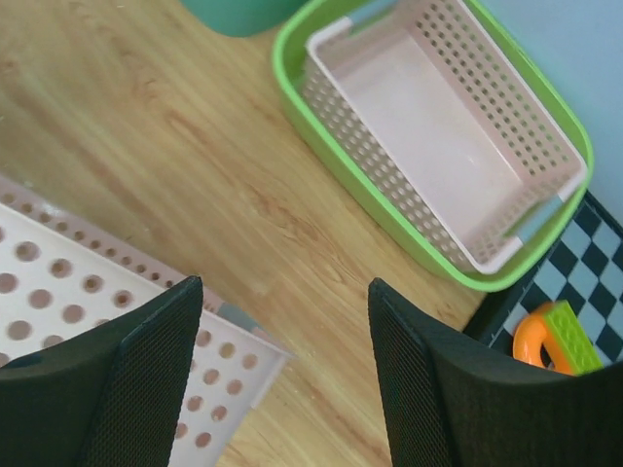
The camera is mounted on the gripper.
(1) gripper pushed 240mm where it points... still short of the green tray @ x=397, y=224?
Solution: nope
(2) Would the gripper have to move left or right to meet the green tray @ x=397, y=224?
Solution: right
